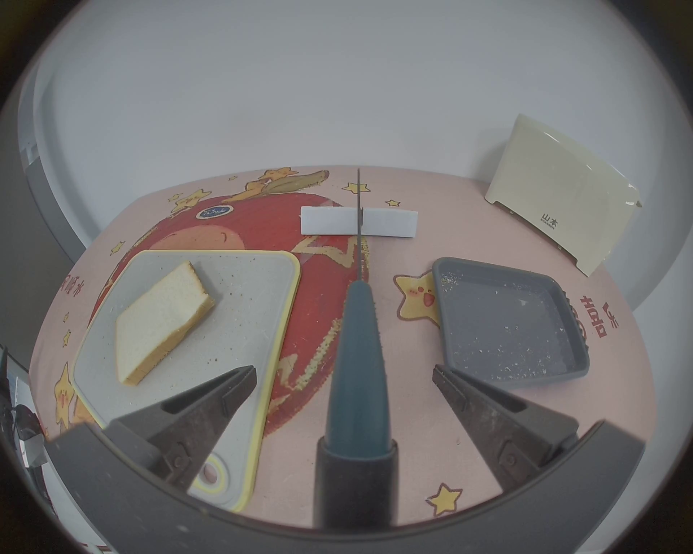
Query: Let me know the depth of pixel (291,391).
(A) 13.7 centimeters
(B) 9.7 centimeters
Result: B
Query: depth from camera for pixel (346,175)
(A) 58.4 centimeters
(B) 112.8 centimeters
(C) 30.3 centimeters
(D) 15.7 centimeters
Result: C
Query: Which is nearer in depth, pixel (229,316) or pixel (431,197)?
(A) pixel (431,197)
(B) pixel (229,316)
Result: B
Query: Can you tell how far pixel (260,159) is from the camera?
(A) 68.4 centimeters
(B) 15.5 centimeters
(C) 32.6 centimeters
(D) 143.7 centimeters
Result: C
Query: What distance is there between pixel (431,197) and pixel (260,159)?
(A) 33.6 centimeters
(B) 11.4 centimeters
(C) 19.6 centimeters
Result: A
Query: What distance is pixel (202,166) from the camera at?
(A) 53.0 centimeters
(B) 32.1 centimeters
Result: B
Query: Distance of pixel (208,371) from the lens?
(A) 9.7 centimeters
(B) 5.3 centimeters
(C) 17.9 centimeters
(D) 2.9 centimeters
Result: A
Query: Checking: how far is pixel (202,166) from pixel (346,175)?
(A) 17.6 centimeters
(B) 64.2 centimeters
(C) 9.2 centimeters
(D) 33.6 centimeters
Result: D
